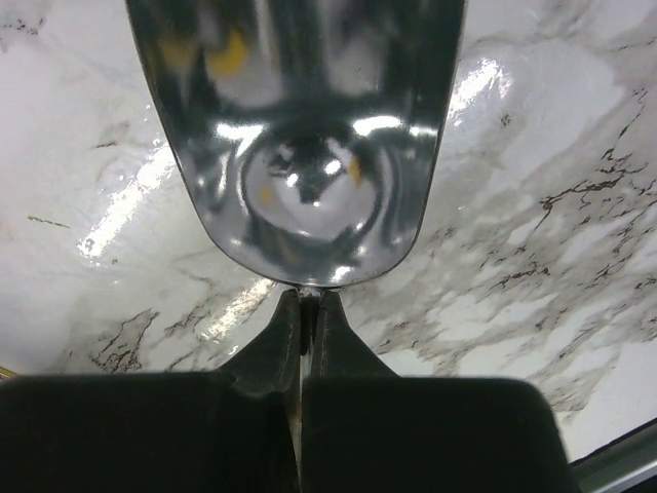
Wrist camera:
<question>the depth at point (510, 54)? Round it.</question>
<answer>Around 5 in.</answer>
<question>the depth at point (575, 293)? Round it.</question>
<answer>Around 6 in.</answer>
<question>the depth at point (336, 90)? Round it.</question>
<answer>Around 5 in.</answer>
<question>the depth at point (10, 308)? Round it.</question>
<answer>Around 6 in.</answer>
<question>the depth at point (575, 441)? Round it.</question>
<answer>Around 8 in.</answer>
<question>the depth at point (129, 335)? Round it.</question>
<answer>Around 6 in.</answer>
